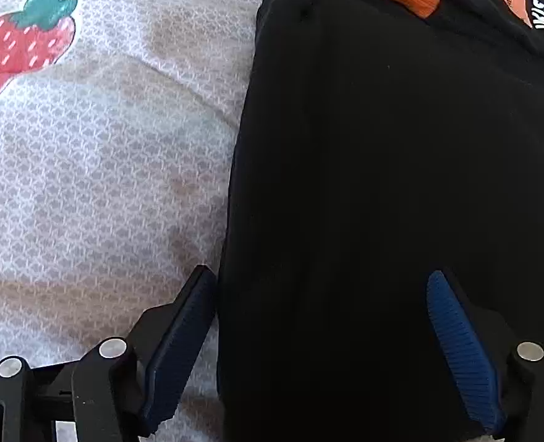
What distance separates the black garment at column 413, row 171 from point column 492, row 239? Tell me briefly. ~4.6 centimetres
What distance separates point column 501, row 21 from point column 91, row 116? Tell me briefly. ~28.2 centimetres
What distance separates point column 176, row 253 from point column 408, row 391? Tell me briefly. ~8.9 centimetres
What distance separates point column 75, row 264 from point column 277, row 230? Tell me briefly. ~6.5 centimetres
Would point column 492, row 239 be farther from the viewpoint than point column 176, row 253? yes
